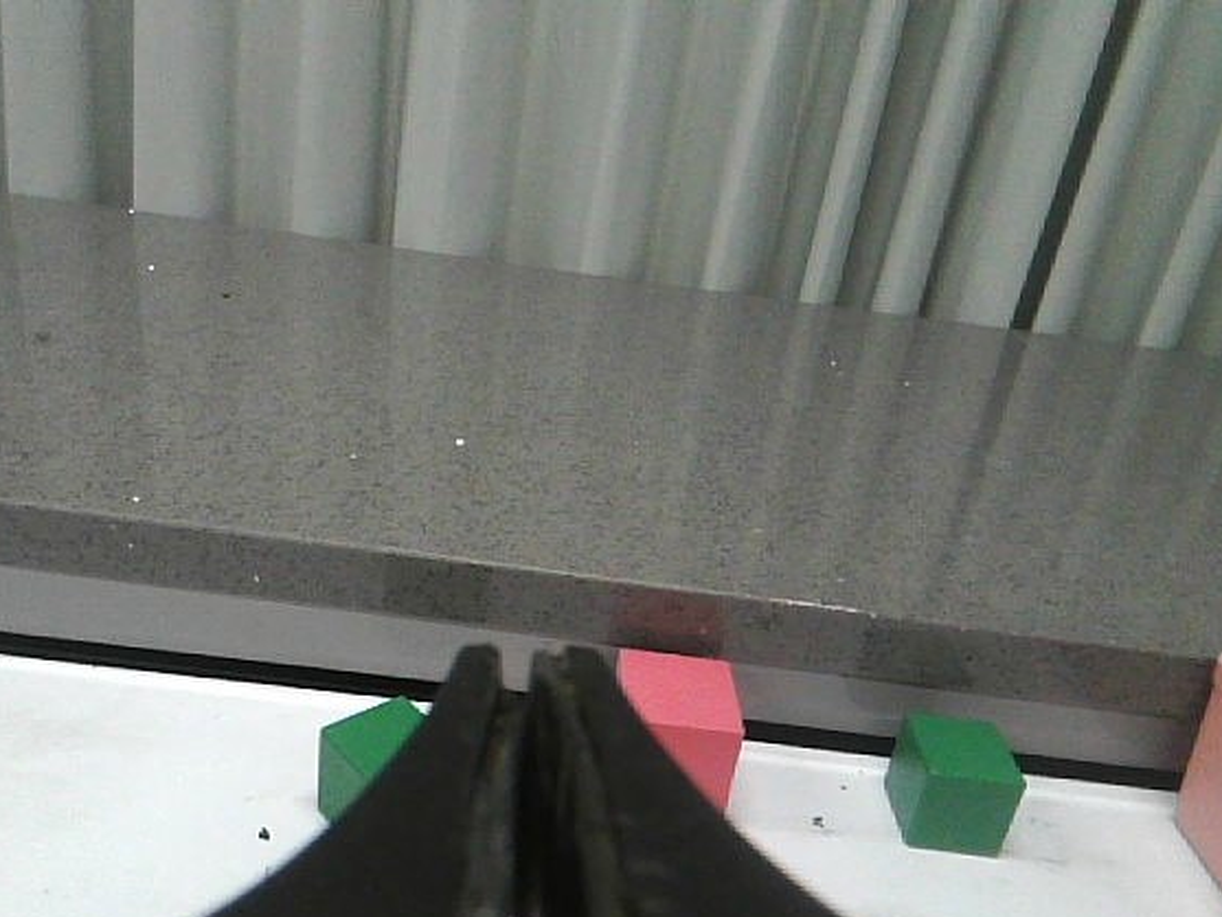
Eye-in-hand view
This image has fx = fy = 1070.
[request] Any idea how wide the green cube at 957,784 is, in mm?
[reply] 67 mm
[request] How long would a straight line from the green cube at 957,784 to the pink cube at 683,696 be, in mm?
[reply] 140 mm
